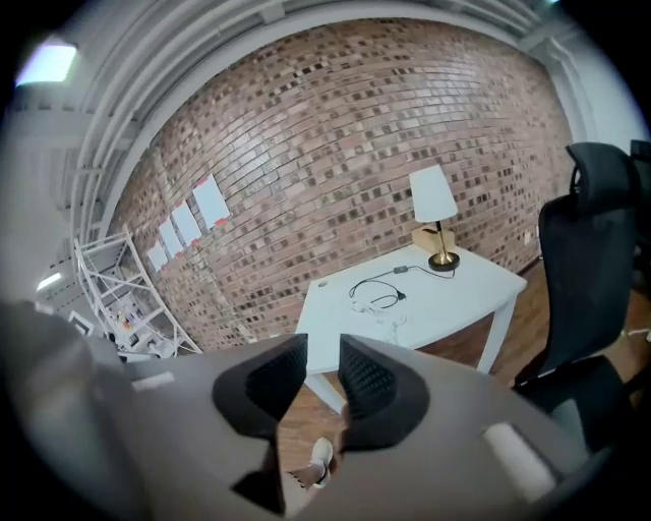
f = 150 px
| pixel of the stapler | no stapler visible |
| white table position in the image | <457, 305> |
| the lamp at <433, 209> depth (mm) | 440 |
